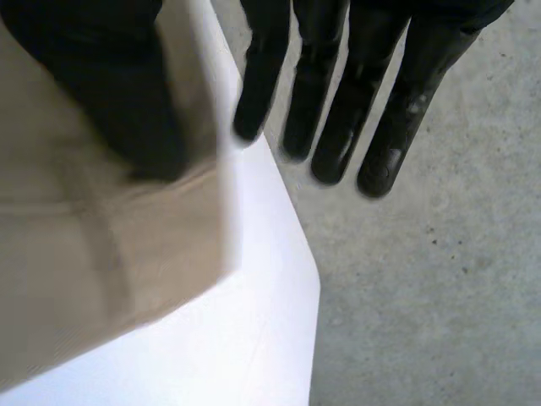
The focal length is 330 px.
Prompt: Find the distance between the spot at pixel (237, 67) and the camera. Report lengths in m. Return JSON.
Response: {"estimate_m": 0.543}

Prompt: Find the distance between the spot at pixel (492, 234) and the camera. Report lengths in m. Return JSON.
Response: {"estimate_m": 0.549}

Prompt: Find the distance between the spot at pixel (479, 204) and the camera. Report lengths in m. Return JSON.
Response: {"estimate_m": 0.538}

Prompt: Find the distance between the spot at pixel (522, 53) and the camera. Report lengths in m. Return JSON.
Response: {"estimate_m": 0.465}

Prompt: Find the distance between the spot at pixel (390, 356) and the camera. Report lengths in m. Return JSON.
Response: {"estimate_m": 0.657}

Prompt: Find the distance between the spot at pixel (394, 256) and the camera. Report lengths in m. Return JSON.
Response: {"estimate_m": 0.595}

